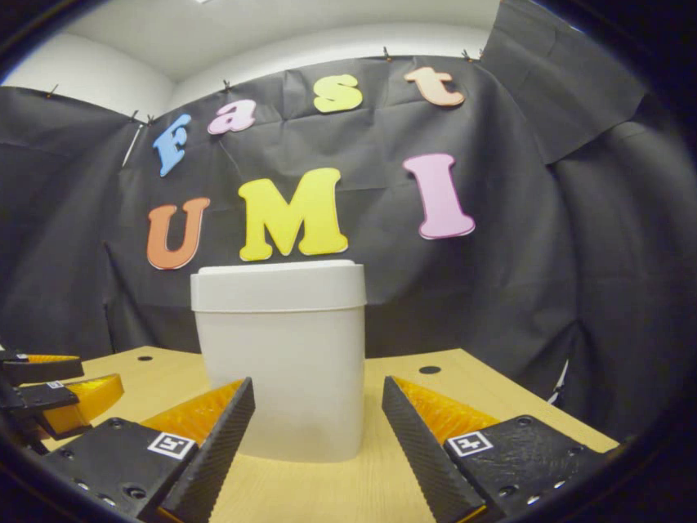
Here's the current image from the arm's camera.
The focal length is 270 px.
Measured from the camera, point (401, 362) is 69.4 centimeters away.
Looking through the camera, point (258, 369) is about 24.4 centimeters away.
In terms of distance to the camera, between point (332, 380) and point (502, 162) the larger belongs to point (502, 162).
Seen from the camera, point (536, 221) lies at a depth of 66.9 centimeters.
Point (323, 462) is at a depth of 25.0 centimeters.
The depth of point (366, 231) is 77.2 centimeters.
